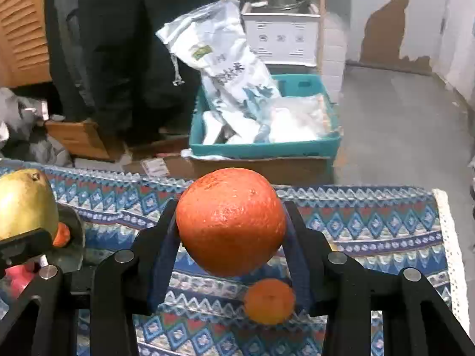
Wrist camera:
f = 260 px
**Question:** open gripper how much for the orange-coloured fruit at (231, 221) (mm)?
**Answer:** For the orange-coloured fruit at (231, 221), the width is 41 millimeters.

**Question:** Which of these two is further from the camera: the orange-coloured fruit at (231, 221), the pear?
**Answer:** Ranking the orange-coloured fruit at (231, 221) and the pear by depth, the farther comes out as the pear.

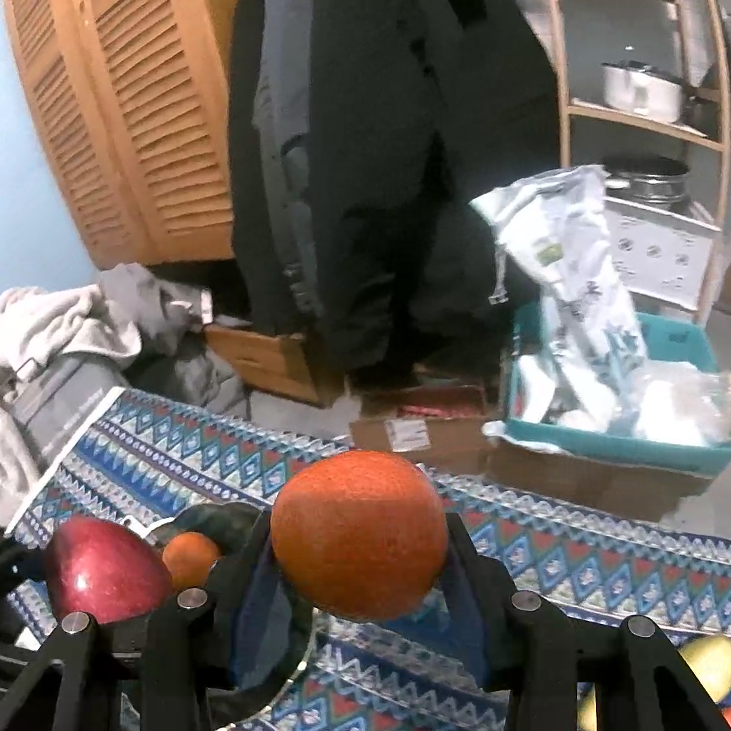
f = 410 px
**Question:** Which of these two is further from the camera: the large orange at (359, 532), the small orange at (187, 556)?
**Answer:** Ranking the large orange at (359, 532) and the small orange at (187, 556) by depth, the farther comes out as the small orange.

